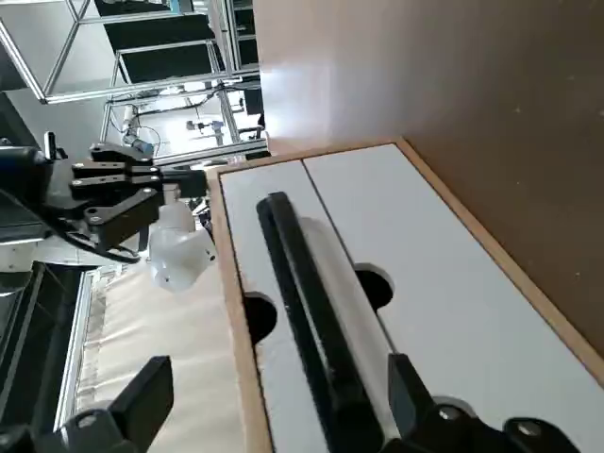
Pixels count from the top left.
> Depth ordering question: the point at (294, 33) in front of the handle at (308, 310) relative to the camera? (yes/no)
no
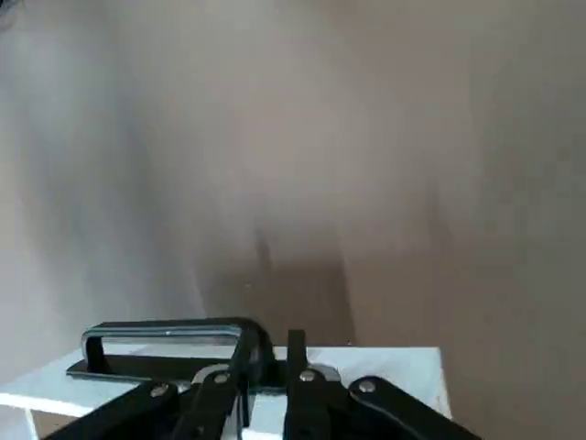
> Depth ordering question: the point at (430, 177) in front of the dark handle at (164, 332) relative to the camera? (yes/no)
no
